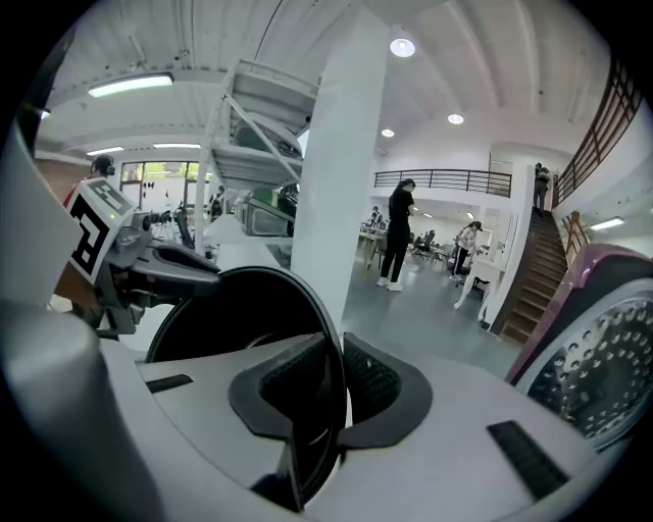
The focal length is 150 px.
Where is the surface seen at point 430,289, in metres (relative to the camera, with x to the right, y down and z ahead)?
(1.716, 0.524, 2.463)

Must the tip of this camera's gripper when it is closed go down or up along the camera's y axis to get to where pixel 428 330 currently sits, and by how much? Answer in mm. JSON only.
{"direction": "down", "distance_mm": 723}

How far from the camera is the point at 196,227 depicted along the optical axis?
0.523m

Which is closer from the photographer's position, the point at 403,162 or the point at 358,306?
the point at 358,306

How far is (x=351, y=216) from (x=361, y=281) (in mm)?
1931

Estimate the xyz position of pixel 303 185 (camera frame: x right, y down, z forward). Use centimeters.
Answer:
(-14.0, -34.6, 66.5)

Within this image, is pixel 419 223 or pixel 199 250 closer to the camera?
pixel 199 250

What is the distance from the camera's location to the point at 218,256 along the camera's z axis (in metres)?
1.375

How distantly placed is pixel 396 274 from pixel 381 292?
1.251ft

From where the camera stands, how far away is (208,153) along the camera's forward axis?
463 millimetres

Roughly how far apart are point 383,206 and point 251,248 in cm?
595.5

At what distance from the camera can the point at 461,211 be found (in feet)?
13.762

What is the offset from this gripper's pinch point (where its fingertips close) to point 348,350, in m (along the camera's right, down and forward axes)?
(0.017, 0.008, -0.013)

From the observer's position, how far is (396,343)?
1267 millimetres

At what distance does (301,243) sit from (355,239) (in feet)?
0.843

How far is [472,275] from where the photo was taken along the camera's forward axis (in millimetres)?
1752

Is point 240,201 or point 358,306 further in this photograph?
point 358,306

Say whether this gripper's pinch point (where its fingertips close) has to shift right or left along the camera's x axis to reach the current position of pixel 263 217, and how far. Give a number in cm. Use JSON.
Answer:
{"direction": "left", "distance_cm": 34.2}

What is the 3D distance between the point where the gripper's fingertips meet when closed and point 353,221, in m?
0.637

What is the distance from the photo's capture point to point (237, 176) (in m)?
1.111

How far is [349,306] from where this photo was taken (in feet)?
5.862

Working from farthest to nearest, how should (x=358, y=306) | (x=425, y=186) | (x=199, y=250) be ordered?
1. (x=425, y=186)
2. (x=358, y=306)
3. (x=199, y=250)

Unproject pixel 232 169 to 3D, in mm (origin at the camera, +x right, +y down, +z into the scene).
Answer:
(-737, -654, 904)

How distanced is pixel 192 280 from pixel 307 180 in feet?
2.070

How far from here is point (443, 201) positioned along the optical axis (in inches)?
182.67

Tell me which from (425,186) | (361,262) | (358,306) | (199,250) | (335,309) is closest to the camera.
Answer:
(199,250)

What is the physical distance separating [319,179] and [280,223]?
1.080 feet
